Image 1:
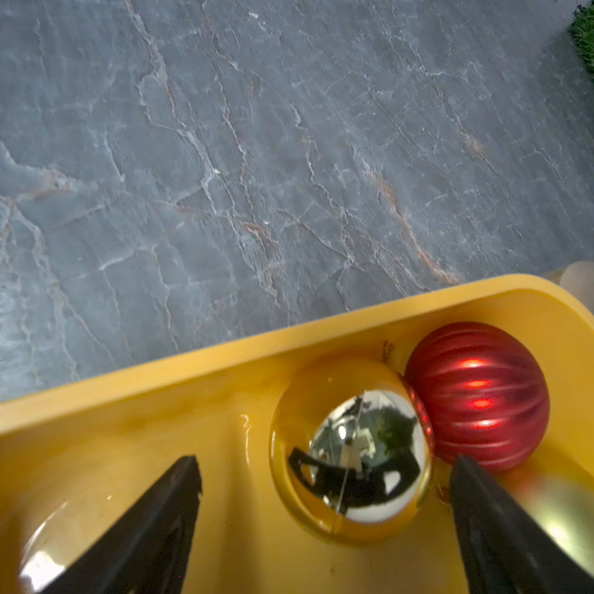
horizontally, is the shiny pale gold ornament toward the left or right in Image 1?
Right.

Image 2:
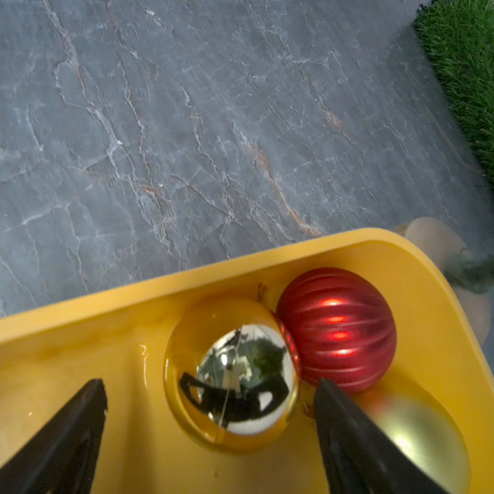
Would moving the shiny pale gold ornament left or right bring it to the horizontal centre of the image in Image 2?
Left.

